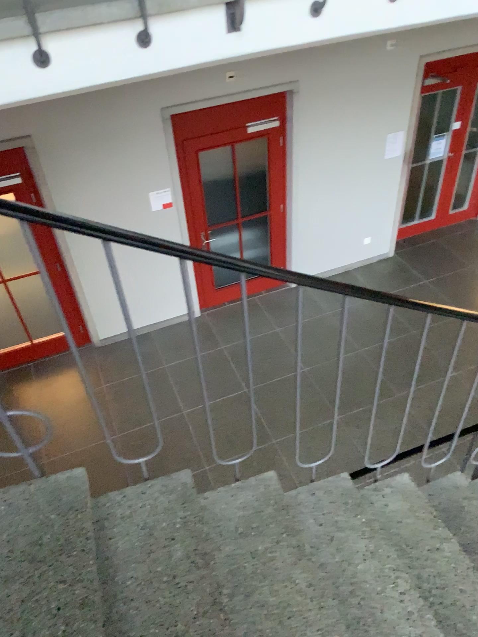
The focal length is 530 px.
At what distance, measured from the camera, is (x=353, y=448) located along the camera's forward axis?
15.2 ft

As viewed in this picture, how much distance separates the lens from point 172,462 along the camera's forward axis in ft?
15.8

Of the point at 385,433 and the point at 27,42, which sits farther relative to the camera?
the point at 385,433

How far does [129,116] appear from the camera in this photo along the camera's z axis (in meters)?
4.65

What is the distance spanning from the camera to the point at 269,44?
167 cm

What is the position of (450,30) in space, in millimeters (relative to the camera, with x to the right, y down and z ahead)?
(898, -1190, 2219)

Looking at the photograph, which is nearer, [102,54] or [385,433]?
[102,54]

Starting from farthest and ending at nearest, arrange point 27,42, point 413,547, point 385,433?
1. point 385,433
2. point 413,547
3. point 27,42

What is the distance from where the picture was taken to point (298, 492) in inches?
72.4

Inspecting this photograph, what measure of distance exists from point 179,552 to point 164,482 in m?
0.25

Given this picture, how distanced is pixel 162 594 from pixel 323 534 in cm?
65

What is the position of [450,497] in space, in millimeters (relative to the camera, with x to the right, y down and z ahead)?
(890, 778, 2199)

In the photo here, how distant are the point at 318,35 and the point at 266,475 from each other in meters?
1.49

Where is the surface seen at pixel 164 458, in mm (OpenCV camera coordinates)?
(-680, 1351, 4855)

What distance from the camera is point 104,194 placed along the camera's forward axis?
195 inches

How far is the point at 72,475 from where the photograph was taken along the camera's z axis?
1.47 meters

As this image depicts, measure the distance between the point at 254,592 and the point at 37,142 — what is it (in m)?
4.11

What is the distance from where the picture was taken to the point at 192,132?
4918 mm

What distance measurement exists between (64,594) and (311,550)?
819 mm

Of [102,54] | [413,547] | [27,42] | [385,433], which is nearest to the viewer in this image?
[27,42]

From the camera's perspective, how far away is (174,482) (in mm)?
1656

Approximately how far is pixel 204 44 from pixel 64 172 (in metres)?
3.50
